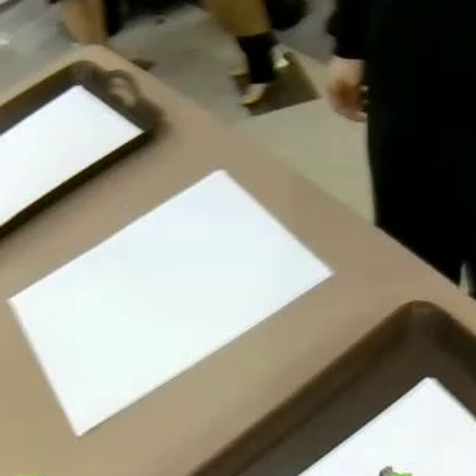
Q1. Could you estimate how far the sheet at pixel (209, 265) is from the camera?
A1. About 0.627 meters.

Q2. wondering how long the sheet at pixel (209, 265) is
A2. About 0.297 meters.

